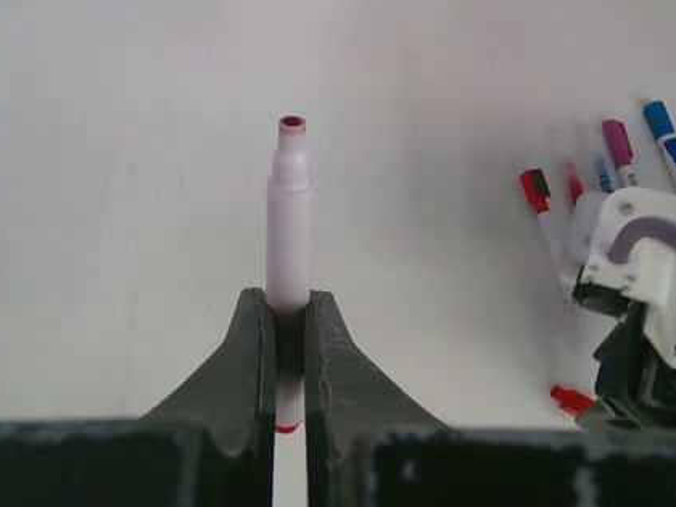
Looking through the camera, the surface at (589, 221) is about 29 cm away.
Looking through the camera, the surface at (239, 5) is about 47 cm away.
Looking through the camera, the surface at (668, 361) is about 30 cm away.
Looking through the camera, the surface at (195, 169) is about 42 cm away.
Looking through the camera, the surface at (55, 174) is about 39 cm away.
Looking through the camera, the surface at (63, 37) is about 42 cm away.
